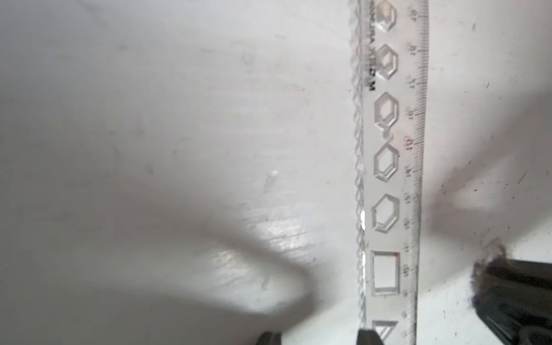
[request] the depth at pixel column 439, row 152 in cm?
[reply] 10.7 cm
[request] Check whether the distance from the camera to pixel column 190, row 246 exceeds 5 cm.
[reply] yes
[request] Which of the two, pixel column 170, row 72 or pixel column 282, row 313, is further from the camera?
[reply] pixel column 282, row 313
